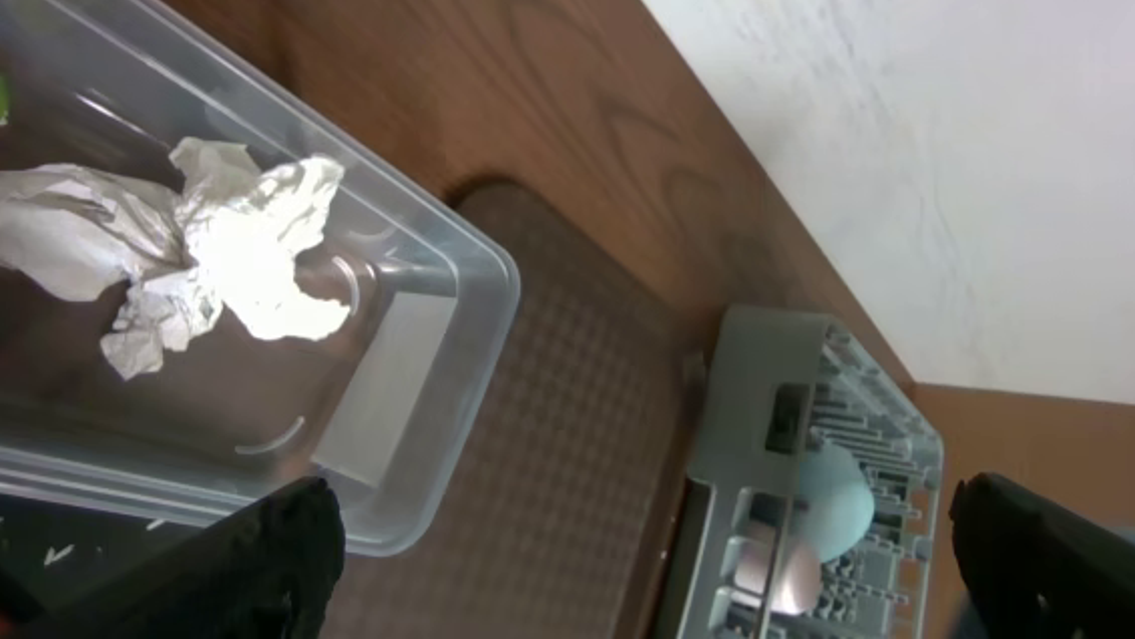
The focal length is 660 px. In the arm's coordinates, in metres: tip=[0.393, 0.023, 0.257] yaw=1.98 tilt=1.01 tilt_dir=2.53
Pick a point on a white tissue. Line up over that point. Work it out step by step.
White tissue: pixel (97, 228)
Where the gripper would land: (97, 360)
Gap right in the picture ≈ -0.010 m
Gap up in the picture ≈ 0.050 m
Picture right, in the arm's axes = (cos(yaw), sin(yaw)) = (cos(1.98), sin(1.98)) = (-0.398, 0.917)
Picture up, in the arm's axes = (-sin(yaw), cos(yaw)) = (-0.917, -0.398)
Move = gap right * picture right + gap up * picture up = -0.010 * (-0.398, 0.917) + 0.050 * (-0.917, -0.398) = (-0.042, -0.029) m
Goal = tip + move = (0.393, 0.023) + (-0.042, -0.029) = (0.351, -0.006) m
Distance to move = sqrt((-0.042)^2 + (-0.029)^2) = 0.051 m
Lined up before moving (within 0.02 m)? 0.051 >= 0.02, so no
